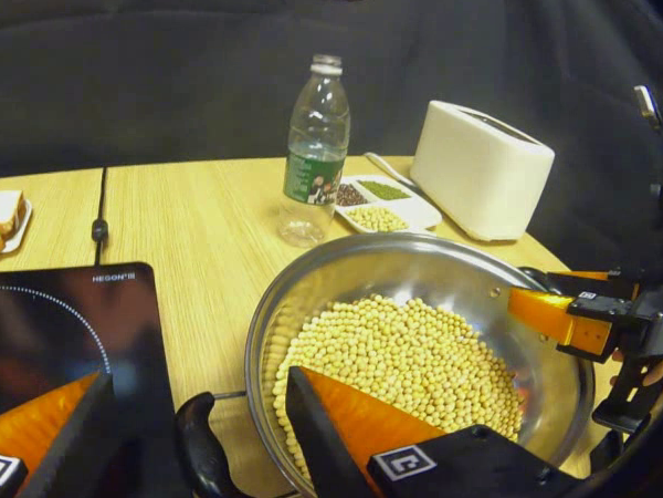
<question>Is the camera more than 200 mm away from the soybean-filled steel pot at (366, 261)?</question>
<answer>Yes</answer>
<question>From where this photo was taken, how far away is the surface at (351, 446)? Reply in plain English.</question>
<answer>The camera's distance to the surface at (351, 446) comes out to 97 mm.</answer>
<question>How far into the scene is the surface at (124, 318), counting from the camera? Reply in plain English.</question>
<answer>The z-distance from the camera to the surface at (124, 318) is 210 mm.</answer>
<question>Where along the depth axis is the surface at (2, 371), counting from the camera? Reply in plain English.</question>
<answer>The estimated depth of the surface at (2, 371) from the camera is 135 mm.</answer>
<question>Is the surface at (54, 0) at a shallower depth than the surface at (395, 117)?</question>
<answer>Yes</answer>
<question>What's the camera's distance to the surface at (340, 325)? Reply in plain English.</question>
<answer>From the look of it, the surface at (340, 325) is 295 mm from the camera.</answer>
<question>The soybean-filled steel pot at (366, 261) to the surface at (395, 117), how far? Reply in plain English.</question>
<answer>The surface at (395, 117) lies at a distance from the soybean-filled steel pot at (366, 261) of about 587 mm.</answer>
